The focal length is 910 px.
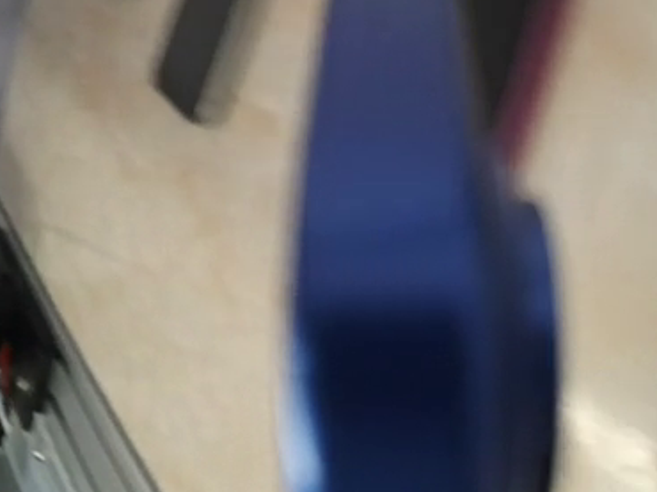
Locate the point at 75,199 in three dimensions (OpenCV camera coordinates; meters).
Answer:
(-0.159, -0.028, 0.562)

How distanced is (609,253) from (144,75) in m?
0.33

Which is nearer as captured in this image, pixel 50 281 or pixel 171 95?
pixel 171 95

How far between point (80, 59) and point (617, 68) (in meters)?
0.44

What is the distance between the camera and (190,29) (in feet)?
1.38

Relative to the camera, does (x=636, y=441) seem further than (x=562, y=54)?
No

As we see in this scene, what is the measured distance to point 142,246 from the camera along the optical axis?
46.6 centimetres

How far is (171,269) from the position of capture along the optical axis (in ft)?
1.42

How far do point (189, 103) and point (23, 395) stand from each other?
10.67 inches

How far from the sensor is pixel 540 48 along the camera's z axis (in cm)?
23.7

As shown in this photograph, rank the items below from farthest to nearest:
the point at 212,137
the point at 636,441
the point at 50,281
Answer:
1. the point at 50,281
2. the point at 212,137
3. the point at 636,441

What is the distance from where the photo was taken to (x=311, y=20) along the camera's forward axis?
1.152 feet

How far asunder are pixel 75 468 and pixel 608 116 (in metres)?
0.41

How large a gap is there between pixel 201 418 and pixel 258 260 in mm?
81

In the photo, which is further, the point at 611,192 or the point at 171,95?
the point at 171,95

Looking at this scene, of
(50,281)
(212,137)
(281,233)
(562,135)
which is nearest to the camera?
(562,135)

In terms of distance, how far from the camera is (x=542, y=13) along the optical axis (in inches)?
9.20

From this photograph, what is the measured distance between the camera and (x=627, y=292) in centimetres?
21.6

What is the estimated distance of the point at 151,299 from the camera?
17.71 inches

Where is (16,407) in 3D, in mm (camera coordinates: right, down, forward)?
(-209, 109, 590)

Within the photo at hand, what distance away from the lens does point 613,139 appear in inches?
8.79

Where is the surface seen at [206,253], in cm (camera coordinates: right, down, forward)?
(-5.4, 0.3, 40.4)

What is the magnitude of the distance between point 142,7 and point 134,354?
0.20 m
